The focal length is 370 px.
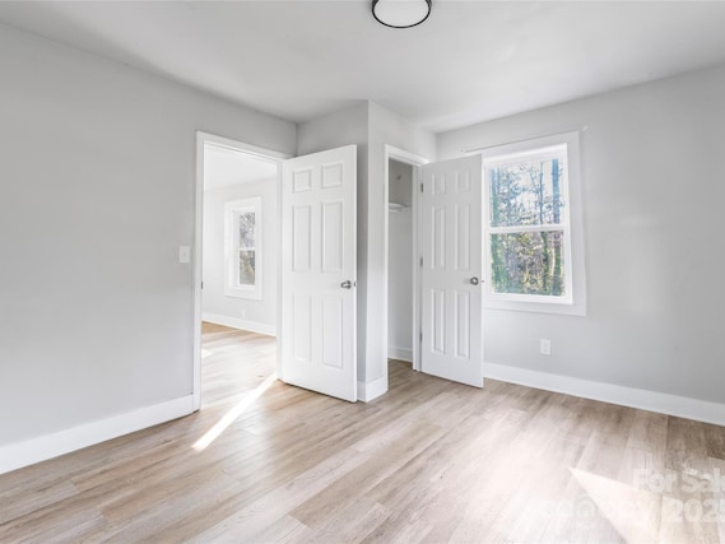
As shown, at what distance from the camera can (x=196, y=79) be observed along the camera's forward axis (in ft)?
8.93

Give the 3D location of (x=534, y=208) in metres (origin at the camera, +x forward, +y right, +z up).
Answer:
(3.49, 1.59, 0.59)

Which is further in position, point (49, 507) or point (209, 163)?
point (209, 163)

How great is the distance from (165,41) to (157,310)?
1.75 metres

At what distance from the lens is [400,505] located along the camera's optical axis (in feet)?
5.84

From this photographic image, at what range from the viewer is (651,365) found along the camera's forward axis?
2906mm

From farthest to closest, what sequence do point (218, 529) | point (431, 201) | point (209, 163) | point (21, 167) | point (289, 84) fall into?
point (209, 163) > point (431, 201) > point (289, 84) > point (21, 167) > point (218, 529)

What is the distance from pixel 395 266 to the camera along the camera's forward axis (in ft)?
14.5

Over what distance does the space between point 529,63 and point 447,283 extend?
74.5 inches

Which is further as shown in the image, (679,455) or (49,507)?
(679,455)

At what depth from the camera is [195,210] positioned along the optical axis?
287 cm

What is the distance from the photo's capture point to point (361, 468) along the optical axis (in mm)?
2094

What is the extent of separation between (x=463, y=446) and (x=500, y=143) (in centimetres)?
274

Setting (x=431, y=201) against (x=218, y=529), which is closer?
(x=218, y=529)

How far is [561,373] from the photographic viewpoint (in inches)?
130

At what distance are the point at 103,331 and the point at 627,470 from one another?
3.24 m

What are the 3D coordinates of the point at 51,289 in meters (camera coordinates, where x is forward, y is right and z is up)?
(2.22, -1.87, -0.11)

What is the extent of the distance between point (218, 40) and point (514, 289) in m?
3.14

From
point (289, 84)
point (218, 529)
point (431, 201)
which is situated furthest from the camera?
point (431, 201)

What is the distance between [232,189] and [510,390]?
544 cm

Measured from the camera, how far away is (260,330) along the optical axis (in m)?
6.02

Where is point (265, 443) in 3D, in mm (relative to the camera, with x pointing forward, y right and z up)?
(2374, -617, -1095)

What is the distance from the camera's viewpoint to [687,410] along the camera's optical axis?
9.06 ft
